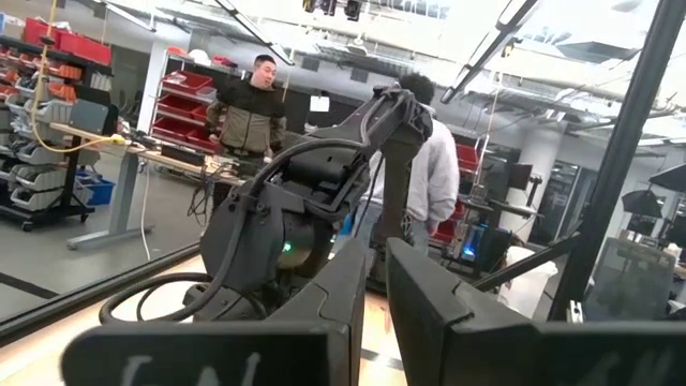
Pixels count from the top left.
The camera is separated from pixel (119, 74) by 190.7 in.
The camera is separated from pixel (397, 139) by 21.0 in.
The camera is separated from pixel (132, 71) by 192.6 in.
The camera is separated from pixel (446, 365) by 2.4 in.
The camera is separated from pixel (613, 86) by 151.3 in.
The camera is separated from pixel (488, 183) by 166.1 in.
